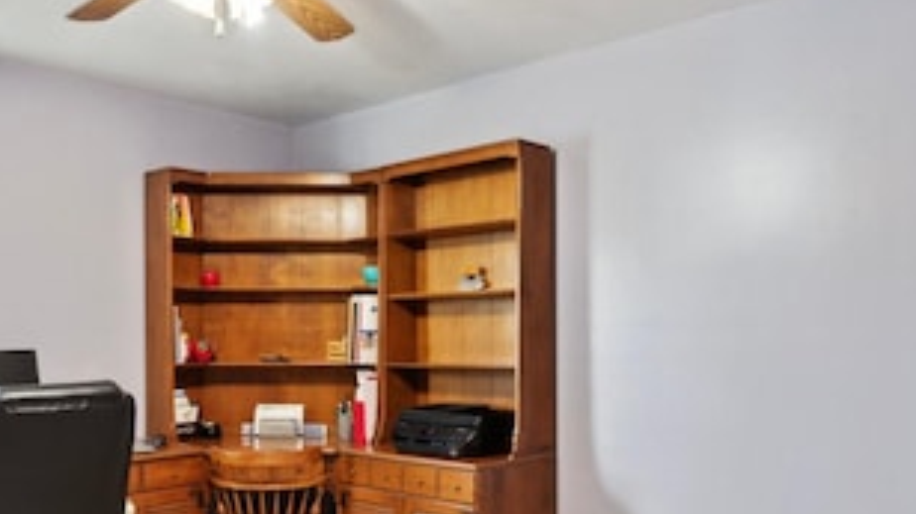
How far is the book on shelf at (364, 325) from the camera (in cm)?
432.4
